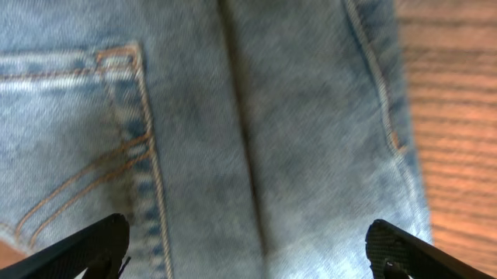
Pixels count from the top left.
how much further forward from fingertips to the jeans at pixel <130, 85>
Use cm.
1.6
Side of the jeans at pixel <130, 85> with respect to the end effector: left or right?
left
Robot, how far up or down in your own frame do you need to shift to line up with the jeans at pixel <130, 85> (cm)? Positive means up.
+5.1
